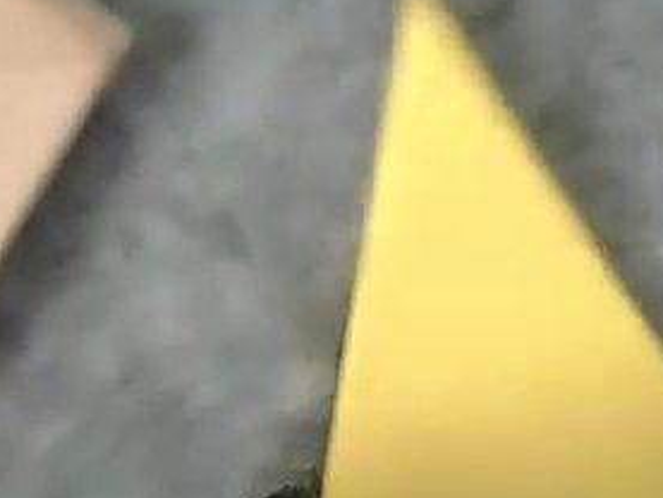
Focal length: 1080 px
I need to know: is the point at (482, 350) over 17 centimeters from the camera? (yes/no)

No

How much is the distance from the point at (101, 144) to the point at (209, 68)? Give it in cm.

1.3 centimeters

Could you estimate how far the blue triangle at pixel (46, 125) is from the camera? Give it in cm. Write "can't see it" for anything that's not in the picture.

can't see it

